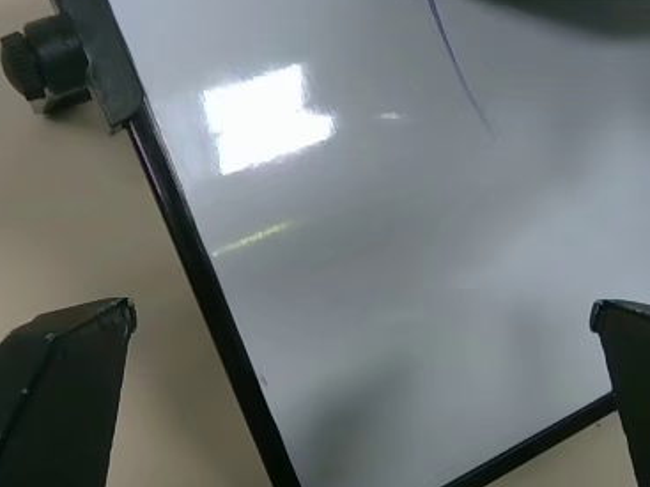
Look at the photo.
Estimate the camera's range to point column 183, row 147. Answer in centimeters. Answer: About 12.7cm.
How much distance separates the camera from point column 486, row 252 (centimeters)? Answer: Roughly 14.3cm.
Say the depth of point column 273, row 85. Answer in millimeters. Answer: Approximately 133mm.
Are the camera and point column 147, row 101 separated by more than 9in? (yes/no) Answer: No.
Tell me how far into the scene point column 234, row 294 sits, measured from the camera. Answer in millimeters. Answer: Point column 234, row 294 sits about 126mm away.
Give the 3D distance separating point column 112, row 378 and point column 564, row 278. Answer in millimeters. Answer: 96mm
